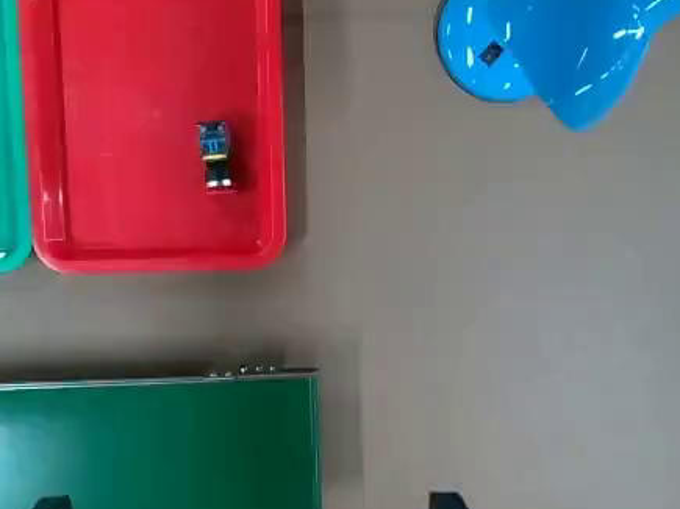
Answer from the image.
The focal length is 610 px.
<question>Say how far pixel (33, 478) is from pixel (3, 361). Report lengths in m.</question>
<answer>About 0.138 m</answer>
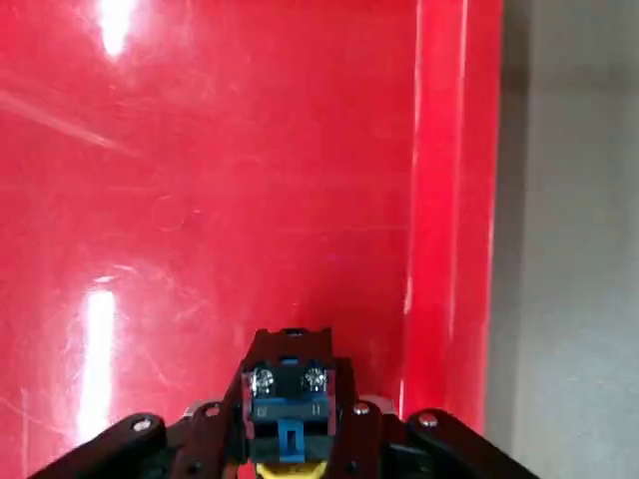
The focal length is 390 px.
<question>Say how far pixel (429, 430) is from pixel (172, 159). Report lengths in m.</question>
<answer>About 0.148 m</answer>
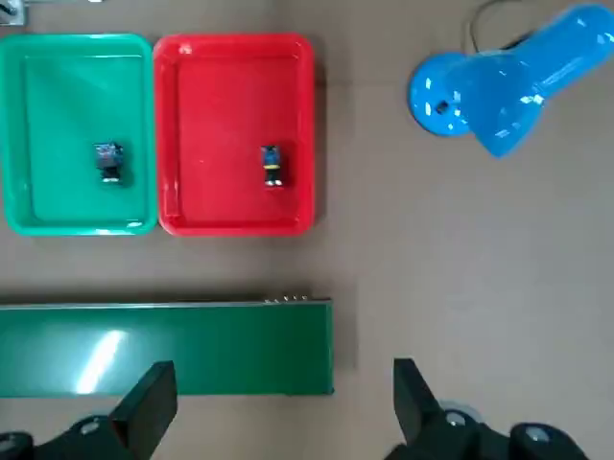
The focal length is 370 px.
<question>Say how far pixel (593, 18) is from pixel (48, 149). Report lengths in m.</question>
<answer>About 0.773 m</answer>
